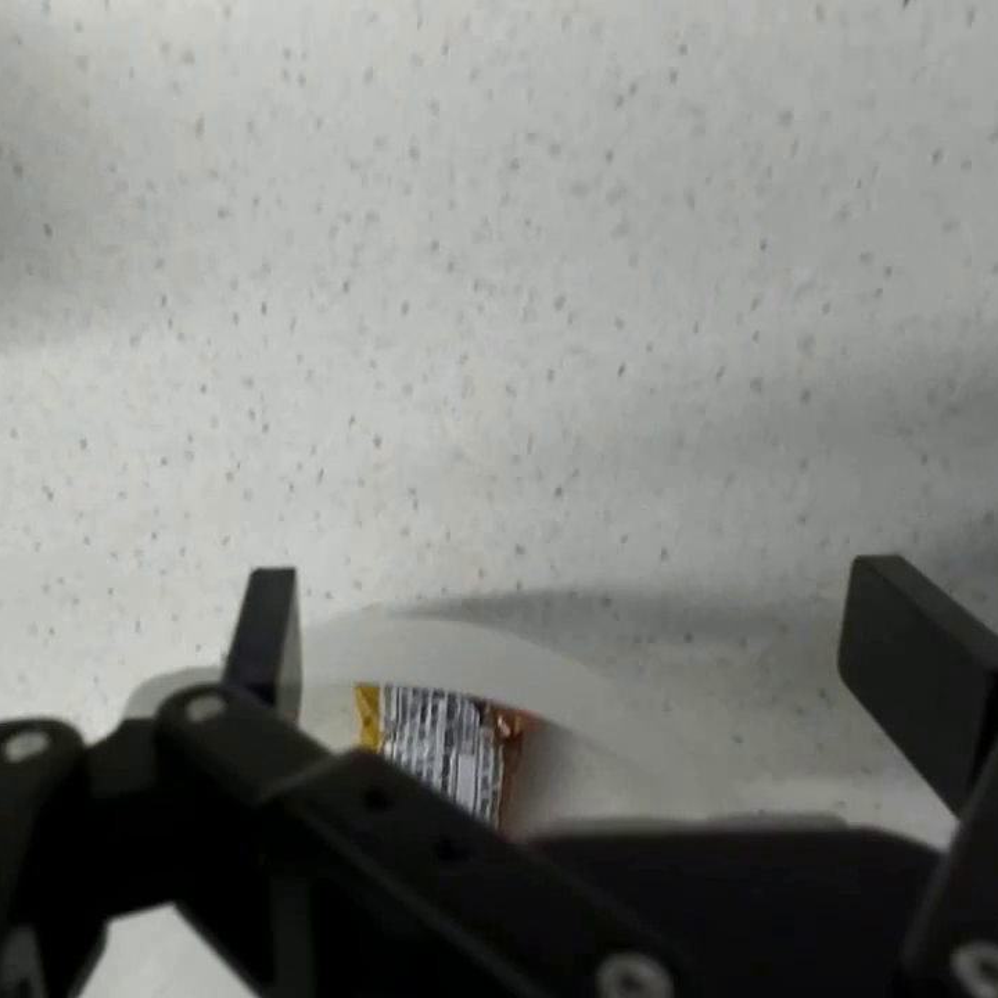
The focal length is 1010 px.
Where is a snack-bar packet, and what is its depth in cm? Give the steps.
Location: (444, 732)
Endpoints: (361, 724), (515, 771)
Apparent size = √((515 − 361)² + (771 − 724)²) = 161 px
Actual size ≈ 4.5 cm
Depth = focal length × actual size ÷ apparent size = 1010 × 4.5 ÷ 161 = 28.2 cm
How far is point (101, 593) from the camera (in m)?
0.315
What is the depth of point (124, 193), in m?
0.271
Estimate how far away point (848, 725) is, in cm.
28.3
